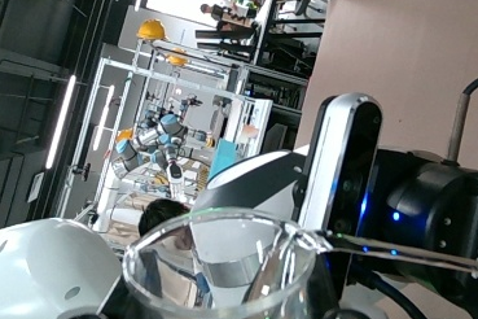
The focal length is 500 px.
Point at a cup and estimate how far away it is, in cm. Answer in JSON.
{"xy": [216, 280], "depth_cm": 16.4}
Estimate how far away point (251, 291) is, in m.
0.161
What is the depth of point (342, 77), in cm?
113.3
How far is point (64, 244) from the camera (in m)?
0.468
